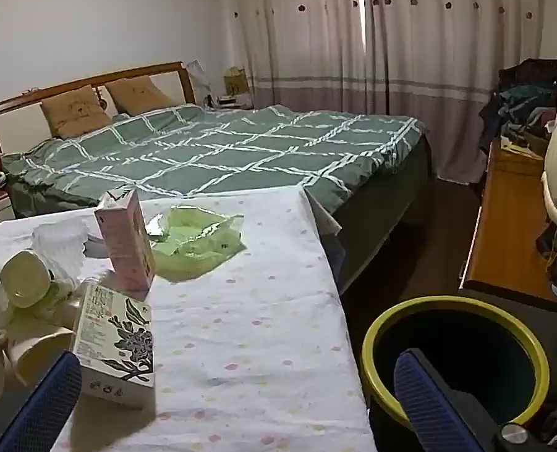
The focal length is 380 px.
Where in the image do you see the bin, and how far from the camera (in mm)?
(457,357), 471 mm

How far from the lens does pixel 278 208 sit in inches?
24.11

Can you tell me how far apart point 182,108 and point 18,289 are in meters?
2.710

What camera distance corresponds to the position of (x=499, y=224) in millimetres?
950

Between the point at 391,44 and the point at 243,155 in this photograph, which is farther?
the point at 391,44

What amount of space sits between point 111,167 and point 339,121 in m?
1.292

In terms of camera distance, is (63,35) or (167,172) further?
(63,35)

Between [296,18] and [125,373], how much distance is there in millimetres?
3487

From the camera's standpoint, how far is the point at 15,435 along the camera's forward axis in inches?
2.37

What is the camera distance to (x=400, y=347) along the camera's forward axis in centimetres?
46.7

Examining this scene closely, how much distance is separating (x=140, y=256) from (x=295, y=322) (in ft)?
0.631

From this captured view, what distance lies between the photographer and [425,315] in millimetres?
476

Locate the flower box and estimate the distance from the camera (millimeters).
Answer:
(117, 351), 286 millimeters

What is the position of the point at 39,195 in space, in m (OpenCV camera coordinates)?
(-1.180, -0.169, 1.618)

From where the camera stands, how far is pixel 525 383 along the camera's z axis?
1.178ft

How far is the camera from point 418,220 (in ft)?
7.813

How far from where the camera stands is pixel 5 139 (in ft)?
6.411

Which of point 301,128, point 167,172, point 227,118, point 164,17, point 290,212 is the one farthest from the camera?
point 164,17

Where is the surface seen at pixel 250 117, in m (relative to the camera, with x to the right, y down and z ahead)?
(-0.176, -0.711, 2.418)
